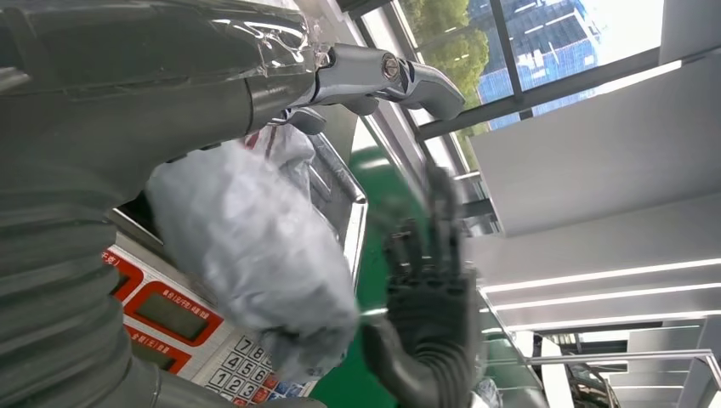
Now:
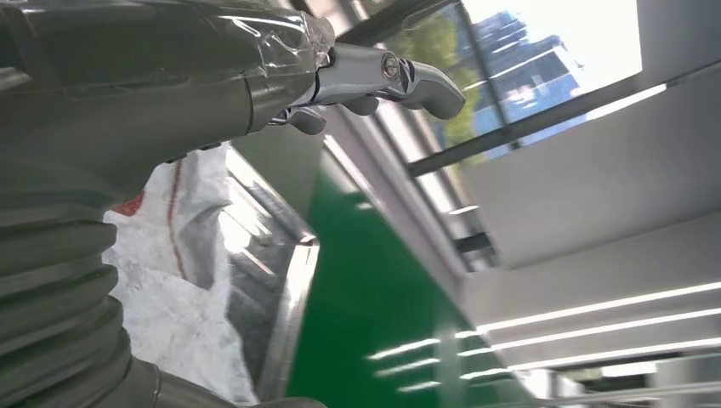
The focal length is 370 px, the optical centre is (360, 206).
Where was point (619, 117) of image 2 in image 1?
[632, 92]
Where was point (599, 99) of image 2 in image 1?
[614, 71]
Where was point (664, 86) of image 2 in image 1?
[679, 63]
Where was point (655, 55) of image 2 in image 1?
[678, 28]
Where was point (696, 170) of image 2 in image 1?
[701, 149]
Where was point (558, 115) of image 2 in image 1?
[570, 86]
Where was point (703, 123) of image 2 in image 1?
[715, 102]
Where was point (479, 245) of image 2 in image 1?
[478, 211]
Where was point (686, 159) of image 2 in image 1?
[692, 137]
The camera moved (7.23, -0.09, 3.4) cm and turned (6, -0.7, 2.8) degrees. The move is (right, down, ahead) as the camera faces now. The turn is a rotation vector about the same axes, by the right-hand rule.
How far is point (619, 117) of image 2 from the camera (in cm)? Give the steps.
Match in image 1: (632, 92)
Lens distortion: small
With the camera's turn undone = (632, 92) rotated by (-6, 0.7, -2.8) degrees = (626, 120)
Disparity in x = 626 − 619 = 7 px, too small to triangulate
Estimated depth ≈ 243.0 cm
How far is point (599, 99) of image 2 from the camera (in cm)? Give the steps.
Match in image 1: (614, 71)
Lens distortion: small
With the camera's turn undone = (614, 71) rotated by (-6, 0.7, -2.8) degrees = (606, 101)
Disparity in x = 606 − 599 = 7 px, too small to triangulate
Estimated depth ≈ 247.2 cm
